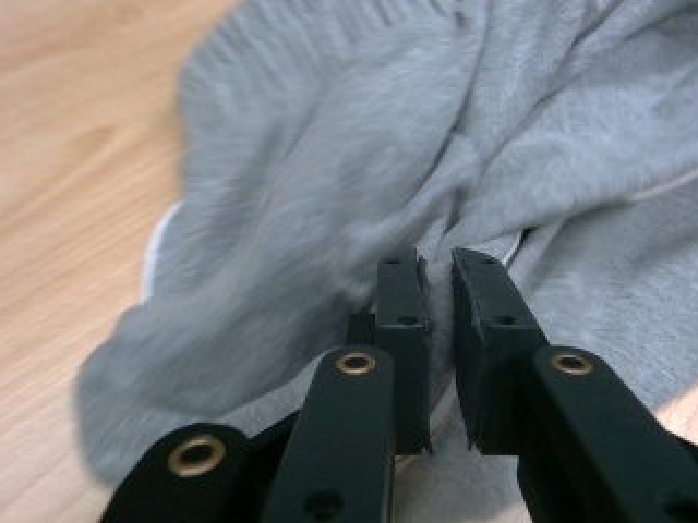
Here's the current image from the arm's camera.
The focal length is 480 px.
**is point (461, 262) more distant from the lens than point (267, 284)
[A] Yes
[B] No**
B

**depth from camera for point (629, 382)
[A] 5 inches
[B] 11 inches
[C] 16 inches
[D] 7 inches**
A

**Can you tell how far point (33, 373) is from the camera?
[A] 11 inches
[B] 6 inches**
B

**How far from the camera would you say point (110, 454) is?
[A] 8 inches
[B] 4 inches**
B

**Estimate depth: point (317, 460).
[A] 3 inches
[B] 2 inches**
B

